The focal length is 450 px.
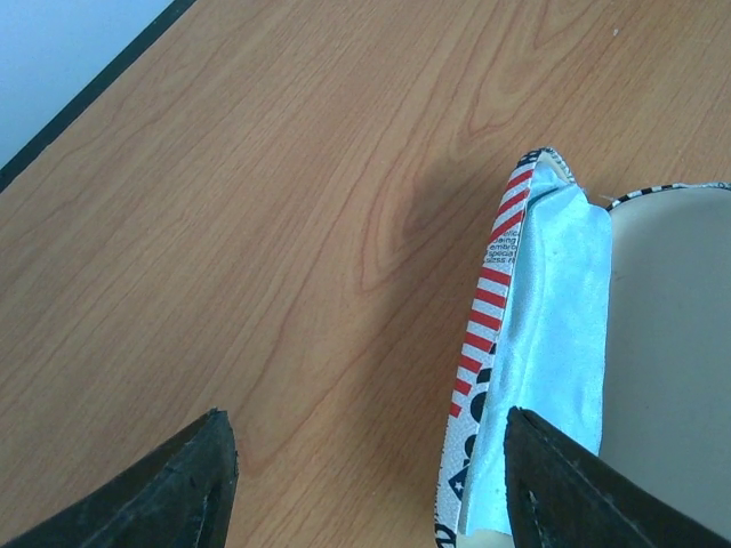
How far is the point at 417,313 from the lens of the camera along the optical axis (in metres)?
0.203

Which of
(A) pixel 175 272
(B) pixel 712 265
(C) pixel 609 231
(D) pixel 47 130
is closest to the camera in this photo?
(B) pixel 712 265

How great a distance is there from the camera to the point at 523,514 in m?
0.087

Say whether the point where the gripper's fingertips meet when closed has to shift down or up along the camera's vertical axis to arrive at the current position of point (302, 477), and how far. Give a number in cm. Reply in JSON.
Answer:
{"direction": "down", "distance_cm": 4.9}

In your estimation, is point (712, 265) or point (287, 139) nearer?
point (712, 265)

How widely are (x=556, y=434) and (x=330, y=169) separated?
0.595 feet

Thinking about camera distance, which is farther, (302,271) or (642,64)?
(642,64)

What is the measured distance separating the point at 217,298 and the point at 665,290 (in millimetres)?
193

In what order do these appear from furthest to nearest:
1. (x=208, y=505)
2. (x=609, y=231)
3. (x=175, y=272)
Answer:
(x=175, y=272)
(x=609, y=231)
(x=208, y=505)

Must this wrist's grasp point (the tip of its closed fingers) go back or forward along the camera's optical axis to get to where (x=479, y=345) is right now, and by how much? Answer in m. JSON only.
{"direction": "forward", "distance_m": 0.054}

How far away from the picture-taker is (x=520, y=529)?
0.287ft

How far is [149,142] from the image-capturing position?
0.246 metres

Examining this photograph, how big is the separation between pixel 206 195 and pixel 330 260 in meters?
0.077

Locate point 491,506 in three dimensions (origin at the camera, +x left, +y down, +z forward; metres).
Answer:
(-0.043, 0.076, 0.147)

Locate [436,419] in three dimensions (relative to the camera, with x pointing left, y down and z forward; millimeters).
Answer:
(-32, 61, 188)

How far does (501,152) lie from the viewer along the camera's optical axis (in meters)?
0.226

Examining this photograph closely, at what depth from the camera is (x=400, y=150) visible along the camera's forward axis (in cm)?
23.1

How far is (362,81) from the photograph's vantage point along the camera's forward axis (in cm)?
24.7

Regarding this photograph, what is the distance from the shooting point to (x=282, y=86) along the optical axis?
0.251 metres

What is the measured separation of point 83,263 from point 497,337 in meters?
0.204

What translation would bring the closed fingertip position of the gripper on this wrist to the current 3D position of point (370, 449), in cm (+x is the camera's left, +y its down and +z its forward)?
(-0.2, 3.8, 9.2)

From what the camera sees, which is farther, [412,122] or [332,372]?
[412,122]

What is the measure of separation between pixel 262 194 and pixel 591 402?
17.7 centimetres

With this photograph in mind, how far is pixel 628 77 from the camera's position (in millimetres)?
234

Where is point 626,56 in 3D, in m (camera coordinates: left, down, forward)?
(-0.143, -0.118, 0.238)

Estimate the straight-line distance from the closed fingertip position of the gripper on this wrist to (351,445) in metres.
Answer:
0.100

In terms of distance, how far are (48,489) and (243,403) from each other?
3.61 inches
